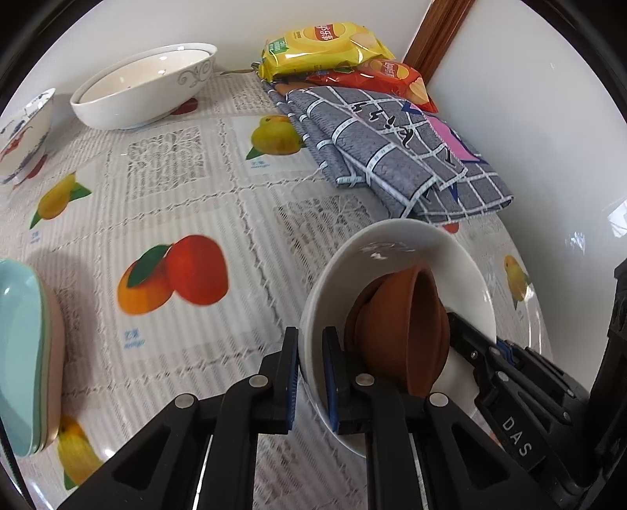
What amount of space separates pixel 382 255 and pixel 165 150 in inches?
8.59

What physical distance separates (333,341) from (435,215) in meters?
0.18

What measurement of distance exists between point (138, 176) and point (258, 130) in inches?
5.02

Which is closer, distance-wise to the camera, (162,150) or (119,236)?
(119,236)

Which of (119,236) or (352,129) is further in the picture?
(352,129)

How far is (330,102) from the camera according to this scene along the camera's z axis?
194 mm

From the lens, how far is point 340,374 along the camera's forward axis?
0.08 metres

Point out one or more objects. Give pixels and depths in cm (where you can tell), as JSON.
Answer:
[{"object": "small patterned bowl", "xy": [24, 133]}, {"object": "folded grey checked cloth", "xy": [392, 145], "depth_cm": 16.4}, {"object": "large white bowl", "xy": [145, 86]}]

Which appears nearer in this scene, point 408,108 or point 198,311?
point 198,311

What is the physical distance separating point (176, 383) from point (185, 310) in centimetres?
4.8

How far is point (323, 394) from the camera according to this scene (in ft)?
0.30

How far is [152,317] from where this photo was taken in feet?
0.43

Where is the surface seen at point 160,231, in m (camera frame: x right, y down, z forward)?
(-0.112, -0.031, 0.153)

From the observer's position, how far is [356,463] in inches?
4.76

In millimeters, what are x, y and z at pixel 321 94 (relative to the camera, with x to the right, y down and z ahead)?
(12, -185, 200)

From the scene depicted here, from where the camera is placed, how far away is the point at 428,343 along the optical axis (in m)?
0.12

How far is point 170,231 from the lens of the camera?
15.6cm

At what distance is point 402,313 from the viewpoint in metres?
0.09
